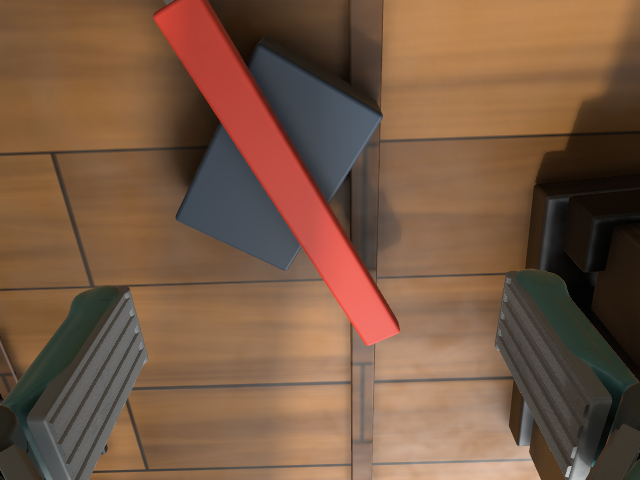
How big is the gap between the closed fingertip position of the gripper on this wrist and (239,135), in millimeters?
99

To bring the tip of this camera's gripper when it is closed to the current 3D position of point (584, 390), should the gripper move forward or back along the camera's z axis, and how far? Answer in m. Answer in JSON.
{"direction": "back", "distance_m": 0.042}

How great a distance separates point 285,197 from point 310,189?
0.038 feet

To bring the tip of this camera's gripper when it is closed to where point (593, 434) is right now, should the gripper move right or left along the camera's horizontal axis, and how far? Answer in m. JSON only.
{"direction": "right", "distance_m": 0.052}

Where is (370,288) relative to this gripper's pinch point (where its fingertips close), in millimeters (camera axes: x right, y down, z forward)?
(25, 3, 106)

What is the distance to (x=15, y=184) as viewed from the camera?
0.257 metres

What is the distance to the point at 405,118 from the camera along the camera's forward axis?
0.794 feet

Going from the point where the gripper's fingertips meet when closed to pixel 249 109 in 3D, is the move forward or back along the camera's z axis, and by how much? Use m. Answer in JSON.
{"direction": "forward", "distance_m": 0.065}

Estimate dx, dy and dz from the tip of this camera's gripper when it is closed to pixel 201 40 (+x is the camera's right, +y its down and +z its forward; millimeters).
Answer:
(-44, -95, 52)

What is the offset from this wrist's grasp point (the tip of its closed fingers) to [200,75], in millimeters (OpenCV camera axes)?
(-46, -84, 58)

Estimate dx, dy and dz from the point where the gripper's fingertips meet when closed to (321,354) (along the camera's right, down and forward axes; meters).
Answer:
(0.001, 0.052, 0.178)

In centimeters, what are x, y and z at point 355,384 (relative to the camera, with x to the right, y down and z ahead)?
(2.3, 9.2, 31.8)

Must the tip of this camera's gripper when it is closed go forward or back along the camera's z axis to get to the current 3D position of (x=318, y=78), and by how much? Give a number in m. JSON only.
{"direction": "forward", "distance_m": 0.070}

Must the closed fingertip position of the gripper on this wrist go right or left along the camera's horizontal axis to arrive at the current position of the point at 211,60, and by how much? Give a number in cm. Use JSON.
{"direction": "left", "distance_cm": 4.1}

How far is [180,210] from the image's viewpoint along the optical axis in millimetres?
232

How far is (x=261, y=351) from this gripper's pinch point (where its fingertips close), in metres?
0.186

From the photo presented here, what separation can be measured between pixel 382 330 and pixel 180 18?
167 millimetres

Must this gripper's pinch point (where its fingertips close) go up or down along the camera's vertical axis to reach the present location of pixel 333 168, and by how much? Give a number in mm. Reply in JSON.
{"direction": "up", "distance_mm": 52}

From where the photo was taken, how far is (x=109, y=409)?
11.7 cm
